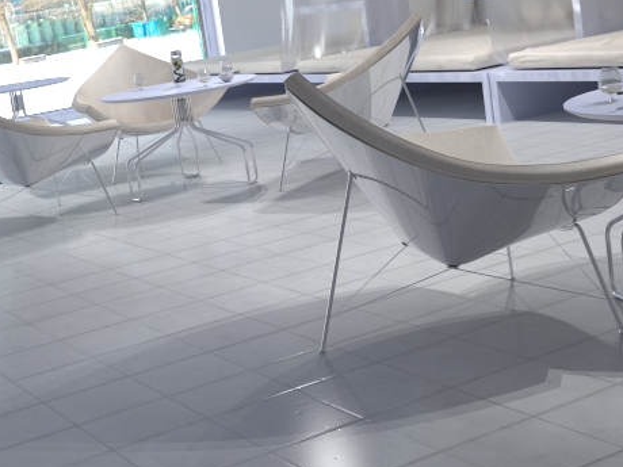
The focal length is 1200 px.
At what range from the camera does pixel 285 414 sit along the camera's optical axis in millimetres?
2851

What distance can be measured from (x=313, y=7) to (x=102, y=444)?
6482mm

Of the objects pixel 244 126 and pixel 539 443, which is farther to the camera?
pixel 244 126

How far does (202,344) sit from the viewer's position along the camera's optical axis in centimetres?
349

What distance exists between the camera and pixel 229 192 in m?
5.95

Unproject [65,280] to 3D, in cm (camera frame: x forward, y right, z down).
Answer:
(453, -94, 18)

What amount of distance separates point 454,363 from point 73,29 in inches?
406

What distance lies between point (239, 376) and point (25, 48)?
9911 mm

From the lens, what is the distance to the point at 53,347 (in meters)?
3.66

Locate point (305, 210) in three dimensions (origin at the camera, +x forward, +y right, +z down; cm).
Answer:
(525, -3, -10)

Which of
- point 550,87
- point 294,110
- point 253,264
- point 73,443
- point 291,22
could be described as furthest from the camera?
point 291,22

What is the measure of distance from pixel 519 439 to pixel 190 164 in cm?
478

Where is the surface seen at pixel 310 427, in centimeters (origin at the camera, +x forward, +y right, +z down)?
(276, 0, 44)

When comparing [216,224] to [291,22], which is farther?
[291,22]

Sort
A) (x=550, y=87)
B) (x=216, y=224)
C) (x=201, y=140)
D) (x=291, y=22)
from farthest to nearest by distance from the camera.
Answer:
(x=291, y=22)
(x=201, y=140)
(x=550, y=87)
(x=216, y=224)

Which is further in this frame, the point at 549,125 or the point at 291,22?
the point at 291,22

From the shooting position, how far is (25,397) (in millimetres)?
3217

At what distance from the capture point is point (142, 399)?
308 centimetres

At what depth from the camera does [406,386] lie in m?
2.94

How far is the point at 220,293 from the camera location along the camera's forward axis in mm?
4042

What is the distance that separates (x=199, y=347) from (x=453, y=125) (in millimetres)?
4033

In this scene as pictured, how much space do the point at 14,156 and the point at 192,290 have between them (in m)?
1.79

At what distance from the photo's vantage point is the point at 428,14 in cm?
949
